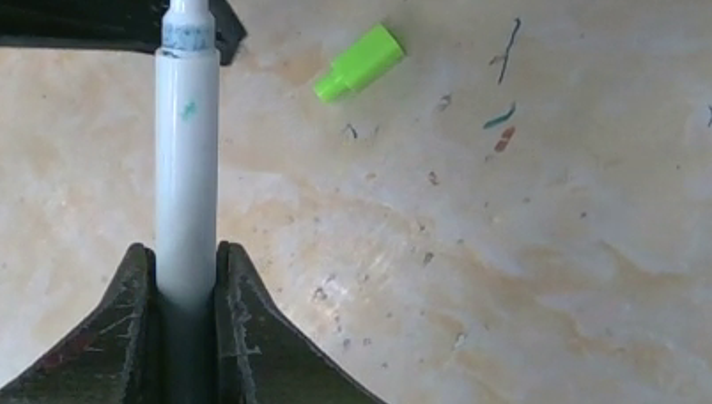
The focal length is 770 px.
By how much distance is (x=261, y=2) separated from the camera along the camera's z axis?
1.016 ft

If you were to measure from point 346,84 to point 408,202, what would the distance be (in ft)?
0.16

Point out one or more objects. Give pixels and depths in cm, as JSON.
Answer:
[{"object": "white pen", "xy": [186, 153], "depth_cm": 10.7}]

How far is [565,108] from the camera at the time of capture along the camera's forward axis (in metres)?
0.28

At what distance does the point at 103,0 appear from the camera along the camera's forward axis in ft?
0.59

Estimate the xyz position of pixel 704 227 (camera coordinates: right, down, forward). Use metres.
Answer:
(0.107, 0.007, 0.264)

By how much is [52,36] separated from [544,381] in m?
0.19

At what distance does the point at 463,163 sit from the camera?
284 mm

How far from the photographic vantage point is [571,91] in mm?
278

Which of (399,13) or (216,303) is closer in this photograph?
(216,303)

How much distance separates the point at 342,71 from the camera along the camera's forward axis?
0.29m

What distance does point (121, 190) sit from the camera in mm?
315

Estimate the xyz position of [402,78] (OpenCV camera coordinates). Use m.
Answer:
(0.016, -0.046, 0.292)

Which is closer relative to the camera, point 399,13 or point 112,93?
point 399,13

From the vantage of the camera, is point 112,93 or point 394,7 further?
point 112,93

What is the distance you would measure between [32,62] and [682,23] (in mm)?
263

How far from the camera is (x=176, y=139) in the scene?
0.11m

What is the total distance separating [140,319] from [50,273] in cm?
24.0
